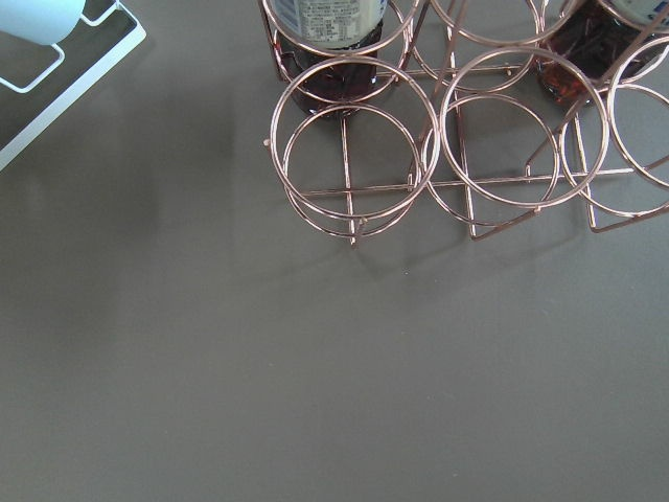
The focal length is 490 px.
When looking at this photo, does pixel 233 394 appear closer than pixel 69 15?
No

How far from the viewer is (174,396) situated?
13.68 inches

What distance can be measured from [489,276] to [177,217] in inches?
9.29

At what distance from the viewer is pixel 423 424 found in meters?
0.346

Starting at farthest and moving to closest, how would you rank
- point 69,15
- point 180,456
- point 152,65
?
point 152,65, point 180,456, point 69,15

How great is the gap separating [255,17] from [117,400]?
307 mm

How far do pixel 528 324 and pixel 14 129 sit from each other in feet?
1.342

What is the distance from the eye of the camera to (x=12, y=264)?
35.8 cm

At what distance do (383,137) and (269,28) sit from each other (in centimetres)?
11.7

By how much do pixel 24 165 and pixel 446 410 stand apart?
1.190ft

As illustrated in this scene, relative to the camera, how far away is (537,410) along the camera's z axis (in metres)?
0.347

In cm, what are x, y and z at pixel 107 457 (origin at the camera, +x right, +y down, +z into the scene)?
(-16.1, 14.4, 34.2)

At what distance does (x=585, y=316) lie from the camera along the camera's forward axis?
35.5 cm

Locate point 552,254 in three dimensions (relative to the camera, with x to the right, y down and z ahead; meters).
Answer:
(0.161, 0.001, 0.361)

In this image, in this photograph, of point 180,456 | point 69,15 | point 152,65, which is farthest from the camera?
point 152,65

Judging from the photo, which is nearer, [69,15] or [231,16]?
[69,15]

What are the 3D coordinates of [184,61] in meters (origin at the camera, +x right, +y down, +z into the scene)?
(-0.117, -0.150, 0.378)

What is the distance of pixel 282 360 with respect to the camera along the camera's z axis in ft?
1.151

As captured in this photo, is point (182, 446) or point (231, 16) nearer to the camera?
point (182, 446)

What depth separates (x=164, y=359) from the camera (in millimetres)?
351

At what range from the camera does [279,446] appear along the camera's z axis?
0.344 m

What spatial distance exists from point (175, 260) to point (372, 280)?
146 mm

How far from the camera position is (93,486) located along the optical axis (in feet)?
1.114
